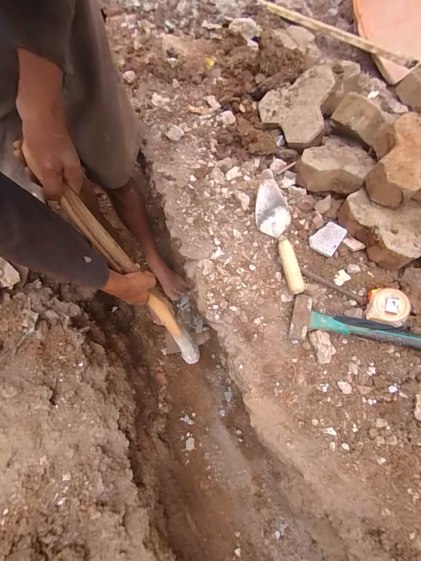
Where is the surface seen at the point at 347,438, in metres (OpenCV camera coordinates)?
(0.289, 0.335, 0.503)

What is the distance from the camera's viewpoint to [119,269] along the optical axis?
0.527 m

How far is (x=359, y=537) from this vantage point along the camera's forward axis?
0.475 meters

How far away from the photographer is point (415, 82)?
0.841m

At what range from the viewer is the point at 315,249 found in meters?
0.617

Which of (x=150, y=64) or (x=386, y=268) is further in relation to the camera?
(x=150, y=64)

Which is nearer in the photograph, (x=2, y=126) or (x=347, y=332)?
(x=2, y=126)

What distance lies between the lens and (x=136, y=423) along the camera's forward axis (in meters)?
0.644

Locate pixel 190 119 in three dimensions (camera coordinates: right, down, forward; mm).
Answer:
(-55, -475, 806)

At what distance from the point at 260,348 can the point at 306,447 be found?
0.223m

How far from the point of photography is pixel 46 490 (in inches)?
17.64

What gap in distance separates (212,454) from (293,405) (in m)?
0.426

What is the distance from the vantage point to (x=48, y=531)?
420 millimetres

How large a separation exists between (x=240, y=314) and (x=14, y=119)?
1.774 ft

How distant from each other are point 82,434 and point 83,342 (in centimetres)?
19.0

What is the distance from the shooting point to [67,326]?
59.7cm

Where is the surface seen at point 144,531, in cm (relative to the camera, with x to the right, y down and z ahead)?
(-13.7, 53.1, 51.4)

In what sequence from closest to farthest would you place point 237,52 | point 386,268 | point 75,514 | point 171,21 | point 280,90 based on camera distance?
point 75,514 < point 386,268 < point 280,90 < point 237,52 < point 171,21

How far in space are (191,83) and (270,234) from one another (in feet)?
1.863

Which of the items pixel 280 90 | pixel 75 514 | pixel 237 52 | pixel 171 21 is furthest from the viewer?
pixel 171 21

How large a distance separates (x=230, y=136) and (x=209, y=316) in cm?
52.5

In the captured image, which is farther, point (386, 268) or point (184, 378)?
point (184, 378)

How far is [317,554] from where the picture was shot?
62.4 centimetres
